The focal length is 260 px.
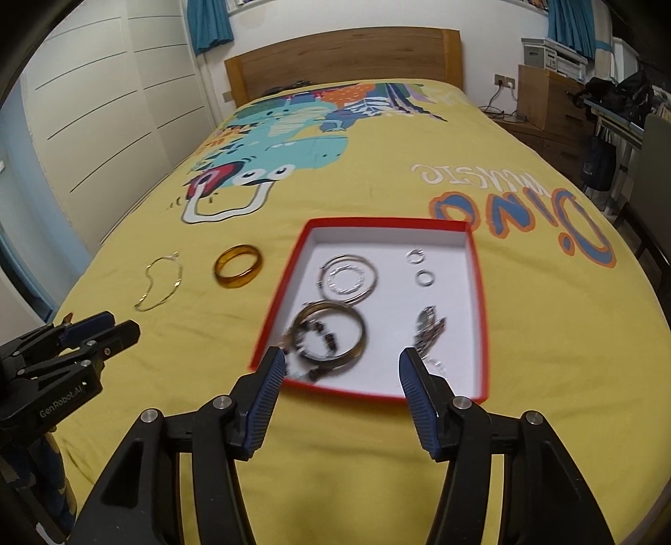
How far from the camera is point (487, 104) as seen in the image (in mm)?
1244

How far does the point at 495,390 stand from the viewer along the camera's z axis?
19.0 centimetres

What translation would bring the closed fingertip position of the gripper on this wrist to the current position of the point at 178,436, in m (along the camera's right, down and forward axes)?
(-0.053, 0.011, -0.070)

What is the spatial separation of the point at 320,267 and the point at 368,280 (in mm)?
64

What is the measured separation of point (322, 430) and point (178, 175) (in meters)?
0.99

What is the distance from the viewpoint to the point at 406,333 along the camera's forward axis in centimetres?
24.5

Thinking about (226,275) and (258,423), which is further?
(226,275)

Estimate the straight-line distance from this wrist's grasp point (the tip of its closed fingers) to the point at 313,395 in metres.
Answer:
0.11

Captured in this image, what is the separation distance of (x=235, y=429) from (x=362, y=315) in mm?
208

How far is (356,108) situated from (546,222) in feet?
3.16

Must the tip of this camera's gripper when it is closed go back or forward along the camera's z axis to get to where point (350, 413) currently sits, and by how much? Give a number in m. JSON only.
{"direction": "forward", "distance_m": 0.073}

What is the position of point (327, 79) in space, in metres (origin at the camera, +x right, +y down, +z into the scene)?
(-0.092, -1.337, 1.269)

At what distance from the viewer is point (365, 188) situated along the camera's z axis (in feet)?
1.38

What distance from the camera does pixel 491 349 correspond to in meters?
0.22

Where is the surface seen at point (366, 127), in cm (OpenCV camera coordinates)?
(8.0, -50.5, 70.6)

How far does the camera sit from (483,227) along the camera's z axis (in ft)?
1.05

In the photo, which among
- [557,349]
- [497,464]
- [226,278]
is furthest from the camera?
[226,278]

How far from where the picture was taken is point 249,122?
1064 mm

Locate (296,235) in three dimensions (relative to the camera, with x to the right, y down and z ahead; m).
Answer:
(-0.065, -0.073, 0.364)

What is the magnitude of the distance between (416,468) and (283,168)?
1.959ft

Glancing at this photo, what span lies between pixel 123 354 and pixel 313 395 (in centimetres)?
31.8

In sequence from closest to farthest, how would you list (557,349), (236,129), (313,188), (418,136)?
(557,349) < (313,188) < (418,136) < (236,129)

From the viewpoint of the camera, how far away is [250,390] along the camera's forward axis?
0.08 m

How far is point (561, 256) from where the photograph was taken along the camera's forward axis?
0.26 m

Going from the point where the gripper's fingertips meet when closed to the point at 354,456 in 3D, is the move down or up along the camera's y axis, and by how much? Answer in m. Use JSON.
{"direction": "down", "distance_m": 0.102}

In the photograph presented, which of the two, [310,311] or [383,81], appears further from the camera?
[383,81]
